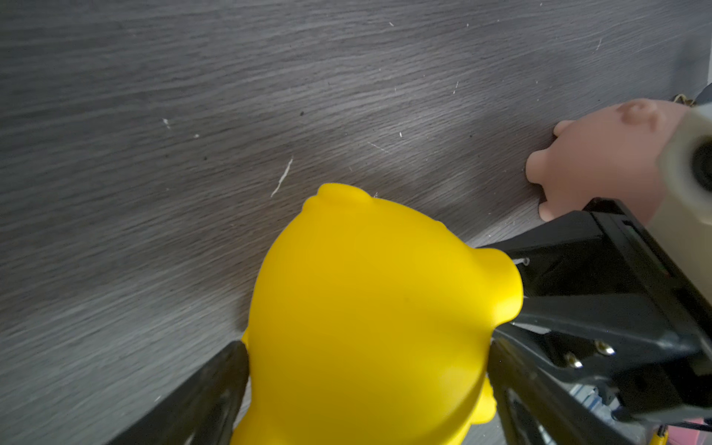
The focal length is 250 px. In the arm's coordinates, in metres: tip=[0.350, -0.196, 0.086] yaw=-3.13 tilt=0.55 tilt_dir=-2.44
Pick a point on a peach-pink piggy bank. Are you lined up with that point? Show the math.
Peach-pink piggy bank: pixel (599, 158)
Going straight down, the gripper lands at: (363, 354)
Error right in the image ≈ 0.193 m
Error up in the image ≈ 0.076 m
Image right, in the arm's axes = (cos(yaw), sin(yaw)) = (cos(-3.13), sin(-3.13)) = (-1.000, -0.012)
Image up, in the arm's axes = (-sin(yaw), cos(yaw)) = (0.012, -1.000)
Move = error right × image right + error up × image up = 0.193 × (-1.000, -0.012) + 0.076 × (0.012, -1.000) = (-0.192, -0.078) m
Target = tip + move = (0.350, -0.196) + (-0.192, -0.078) = (0.158, -0.274) m
Distance to move = √((-0.192)² + (-0.078)²) = 0.207 m
Lined up (within 0.02 m)? 0.207 ≥ 0.02, so no
